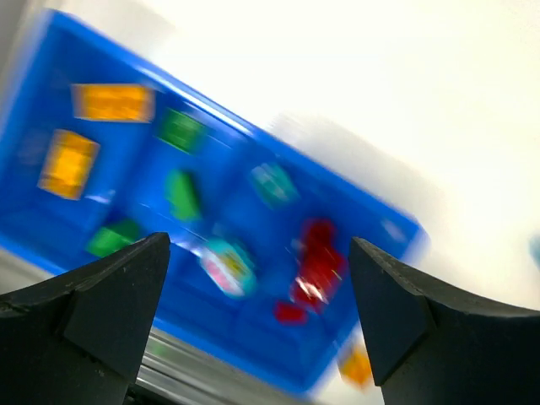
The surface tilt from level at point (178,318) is 90 degrees.
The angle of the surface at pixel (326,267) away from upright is 77 degrees.
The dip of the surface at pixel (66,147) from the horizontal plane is 4 degrees.
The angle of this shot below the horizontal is 78 degrees.
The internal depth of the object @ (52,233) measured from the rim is 8cm.
